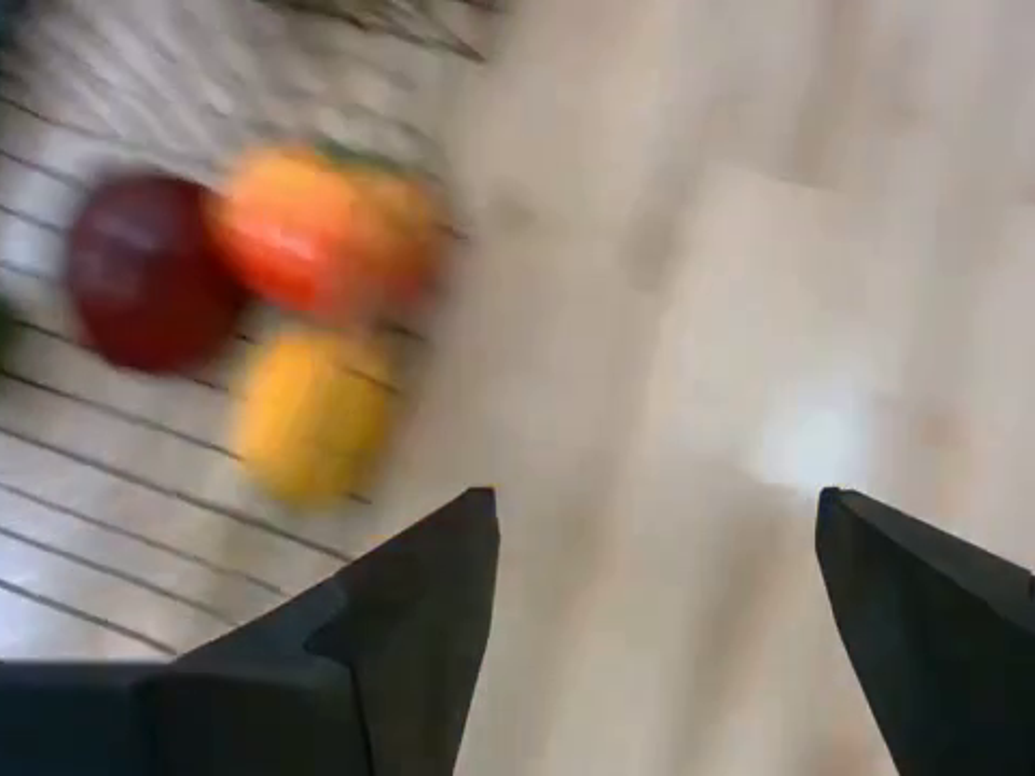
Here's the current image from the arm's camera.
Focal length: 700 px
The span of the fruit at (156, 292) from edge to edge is 2.2 inches.
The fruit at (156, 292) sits 10.3 inches from the camera.
